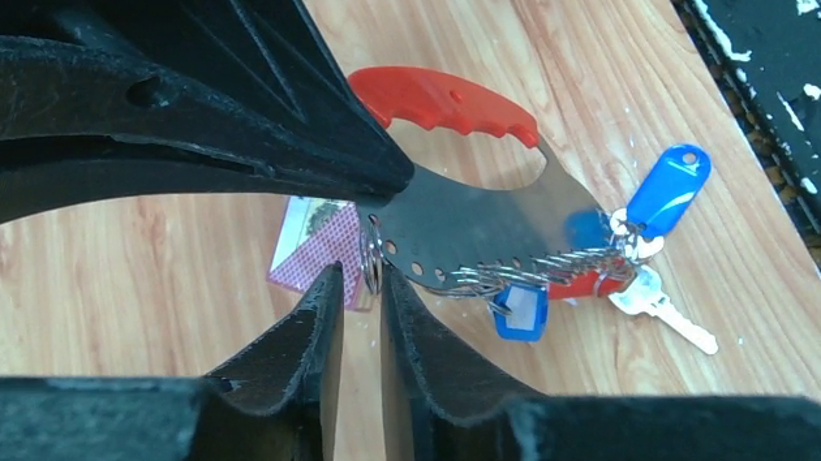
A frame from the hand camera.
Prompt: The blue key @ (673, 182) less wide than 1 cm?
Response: no

